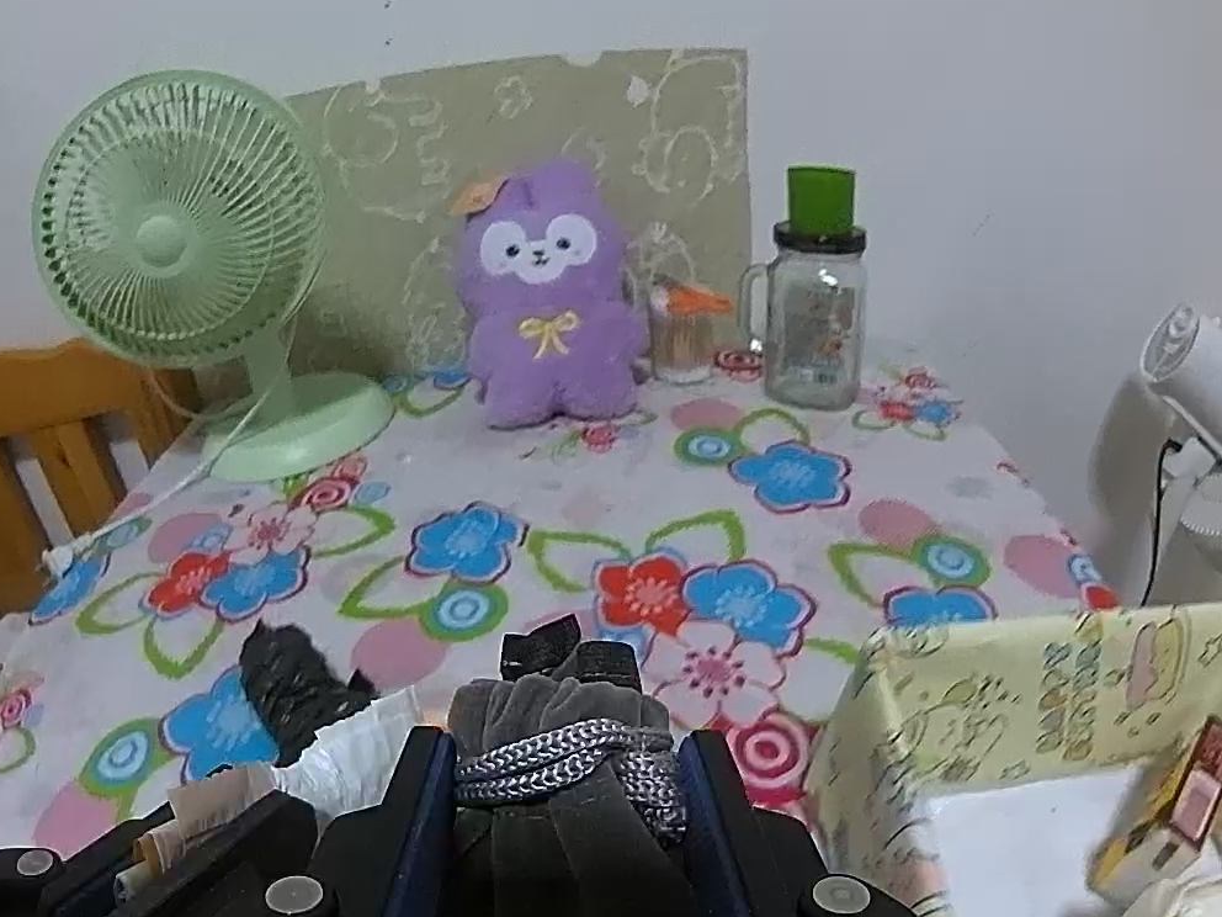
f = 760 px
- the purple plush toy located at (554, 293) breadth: 13.7 cm
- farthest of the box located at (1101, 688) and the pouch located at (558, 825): The box
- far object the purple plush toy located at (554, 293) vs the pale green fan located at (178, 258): The purple plush toy
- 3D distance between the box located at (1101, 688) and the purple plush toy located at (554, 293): 45.2 cm
